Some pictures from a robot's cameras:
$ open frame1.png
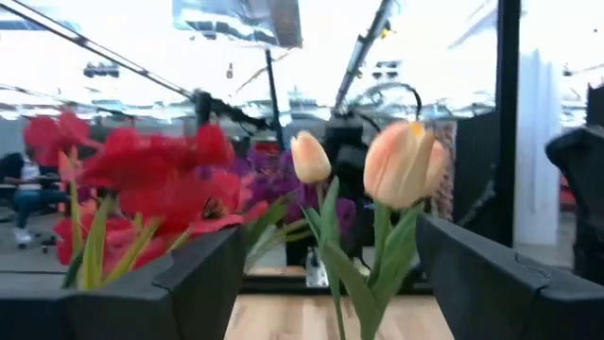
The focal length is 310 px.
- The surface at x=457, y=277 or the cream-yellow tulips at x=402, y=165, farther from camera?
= cream-yellow tulips at x=402, y=165
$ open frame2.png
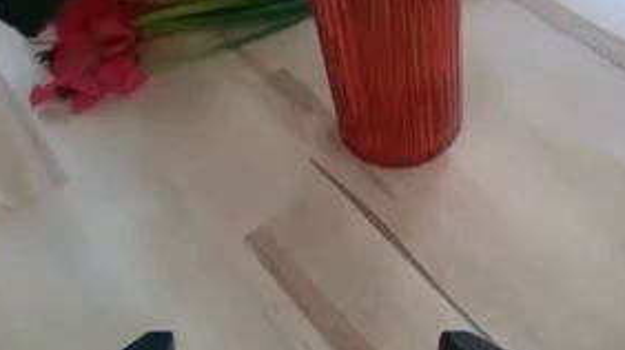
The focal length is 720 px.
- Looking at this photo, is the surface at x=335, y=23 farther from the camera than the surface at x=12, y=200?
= no
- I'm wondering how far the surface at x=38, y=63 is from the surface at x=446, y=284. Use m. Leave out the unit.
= 0.24
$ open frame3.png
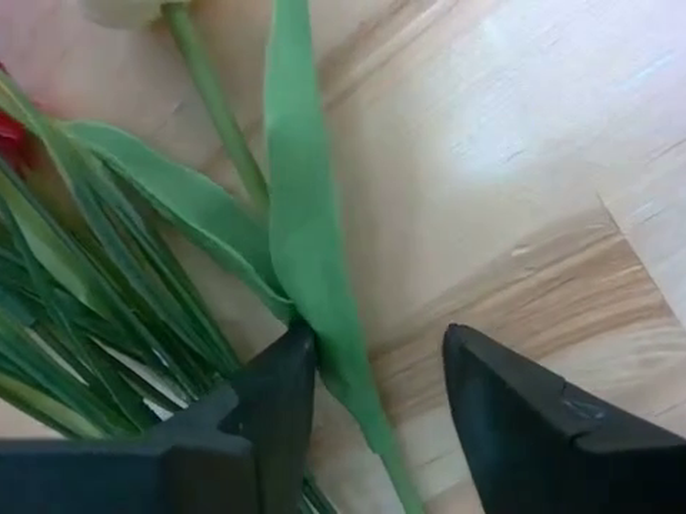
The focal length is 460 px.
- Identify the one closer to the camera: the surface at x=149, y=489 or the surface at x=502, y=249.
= surface at x=149, y=489
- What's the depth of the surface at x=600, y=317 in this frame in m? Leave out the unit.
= 0.10
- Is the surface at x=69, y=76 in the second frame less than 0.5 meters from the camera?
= yes
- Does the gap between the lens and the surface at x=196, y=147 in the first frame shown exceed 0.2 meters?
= no
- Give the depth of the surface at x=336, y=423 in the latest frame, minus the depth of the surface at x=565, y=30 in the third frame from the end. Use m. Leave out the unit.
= -3.17
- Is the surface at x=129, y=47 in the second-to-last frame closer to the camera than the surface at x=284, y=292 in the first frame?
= yes
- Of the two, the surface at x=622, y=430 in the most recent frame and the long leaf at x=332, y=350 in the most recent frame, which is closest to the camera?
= surface at x=622, y=430 in the most recent frame
